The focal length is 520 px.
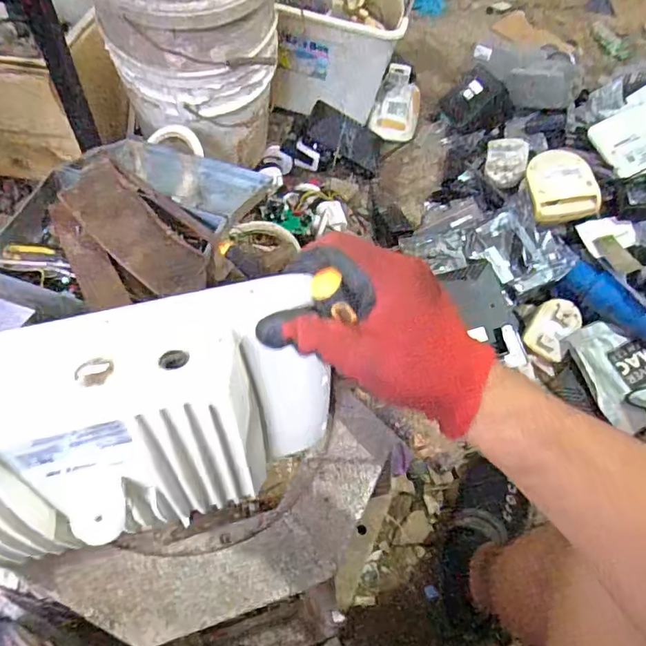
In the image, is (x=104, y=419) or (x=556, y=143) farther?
(x=556, y=143)

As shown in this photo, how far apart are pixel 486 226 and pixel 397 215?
192 millimetres

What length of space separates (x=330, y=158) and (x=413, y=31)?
2.030 ft

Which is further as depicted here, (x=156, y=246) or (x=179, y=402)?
(x=156, y=246)

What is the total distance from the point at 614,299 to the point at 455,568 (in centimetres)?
54.4

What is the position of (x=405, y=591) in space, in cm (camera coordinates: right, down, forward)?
(12.1, 39.5, 76.7)

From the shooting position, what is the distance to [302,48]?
43.41 inches

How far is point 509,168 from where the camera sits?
107.2cm

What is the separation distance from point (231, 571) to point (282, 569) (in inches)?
1.72

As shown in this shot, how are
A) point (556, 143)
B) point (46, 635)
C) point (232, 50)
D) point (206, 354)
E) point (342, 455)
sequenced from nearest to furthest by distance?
point (206, 354) → point (342, 455) → point (46, 635) → point (232, 50) → point (556, 143)

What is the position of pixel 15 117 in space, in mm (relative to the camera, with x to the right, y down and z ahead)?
(-562, -376, 953)

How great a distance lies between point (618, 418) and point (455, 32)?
118.7cm

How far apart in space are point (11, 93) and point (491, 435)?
39.63 inches

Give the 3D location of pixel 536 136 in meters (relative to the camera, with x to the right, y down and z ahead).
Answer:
(0.464, -0.404, 1.131)

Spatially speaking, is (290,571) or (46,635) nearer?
(290,571)

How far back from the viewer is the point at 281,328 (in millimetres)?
317

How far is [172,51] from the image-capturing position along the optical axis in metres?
0.791

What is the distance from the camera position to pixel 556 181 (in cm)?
96.1

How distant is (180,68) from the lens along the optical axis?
0.823m

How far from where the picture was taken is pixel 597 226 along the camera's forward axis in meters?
0.970

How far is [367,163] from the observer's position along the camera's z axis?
3.892 feet

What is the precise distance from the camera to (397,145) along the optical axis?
1.227 m

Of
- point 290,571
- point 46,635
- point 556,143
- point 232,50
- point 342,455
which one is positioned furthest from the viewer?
point 556,143
